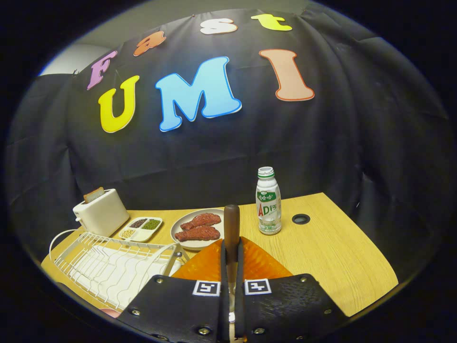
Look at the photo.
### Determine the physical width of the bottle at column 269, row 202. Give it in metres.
0.060 m

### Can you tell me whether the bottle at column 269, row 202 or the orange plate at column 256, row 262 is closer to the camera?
the orange plate

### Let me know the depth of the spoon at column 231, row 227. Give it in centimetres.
11.7 cm

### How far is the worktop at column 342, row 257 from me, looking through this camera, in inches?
9.0 in

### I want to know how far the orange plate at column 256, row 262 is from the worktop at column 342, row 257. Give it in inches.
11.2 in

